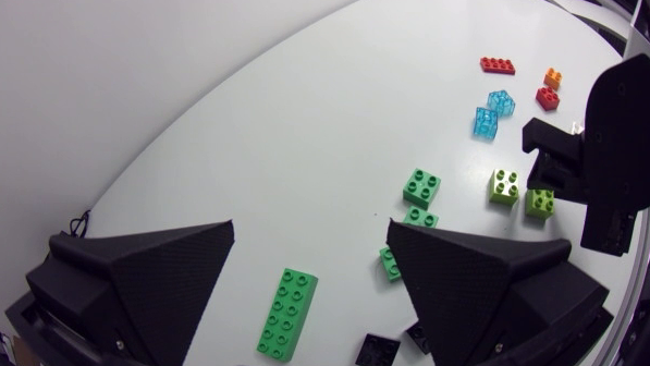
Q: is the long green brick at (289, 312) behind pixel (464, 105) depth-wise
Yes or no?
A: No
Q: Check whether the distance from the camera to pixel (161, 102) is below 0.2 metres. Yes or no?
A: No
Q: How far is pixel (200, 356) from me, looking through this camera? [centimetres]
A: Approx. 21.9 centimetres
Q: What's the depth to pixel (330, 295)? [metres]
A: Approx. 0.231 metres
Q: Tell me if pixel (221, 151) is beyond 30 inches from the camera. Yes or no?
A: No
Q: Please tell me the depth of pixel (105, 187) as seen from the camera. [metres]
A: Approx. 0.488 metres
